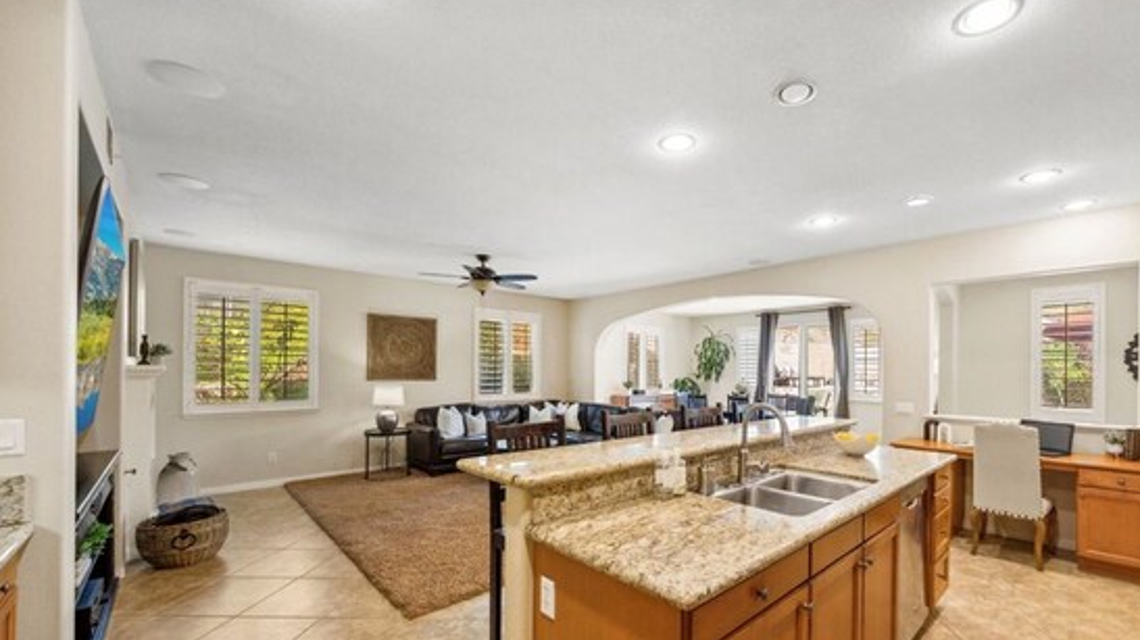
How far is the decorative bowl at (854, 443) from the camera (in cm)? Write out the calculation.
Edges: (834, 437), (878, 442)
Real span ≈ 26.0 cm
Apparent span = √((878 − 834)² + (442 − 437)²) = 44 px
Focal length ≈ 510 px
Distance from the camera = focal length × real span / apparent span = 510 × 26.0 / 44 = 301.4 cm
